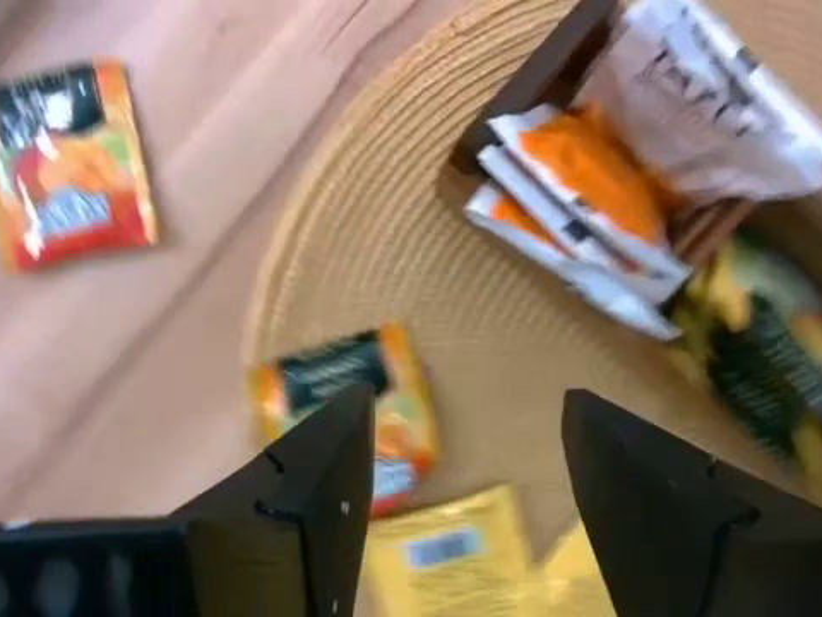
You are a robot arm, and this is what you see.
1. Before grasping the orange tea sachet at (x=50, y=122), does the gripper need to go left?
Yes
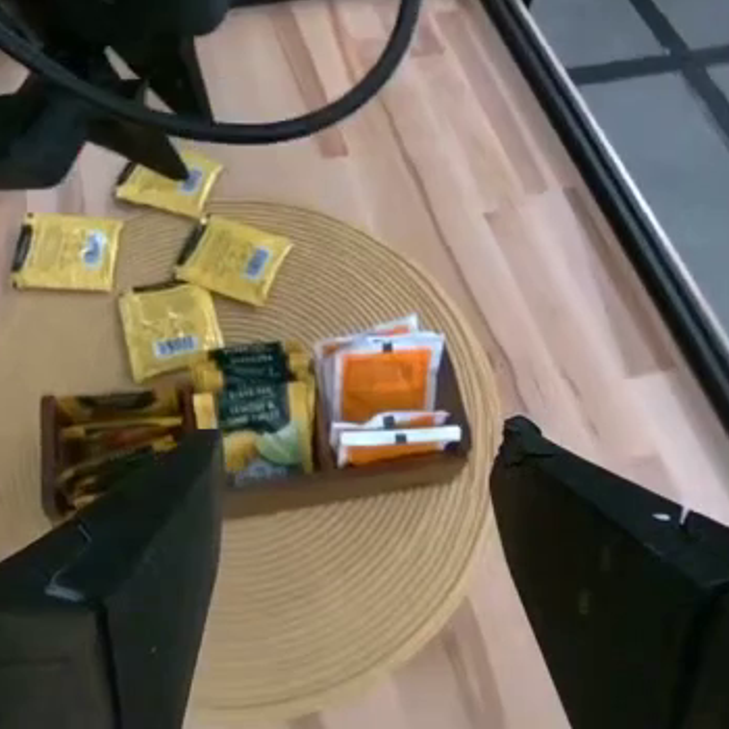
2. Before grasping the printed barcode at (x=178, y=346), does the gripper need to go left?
Yes
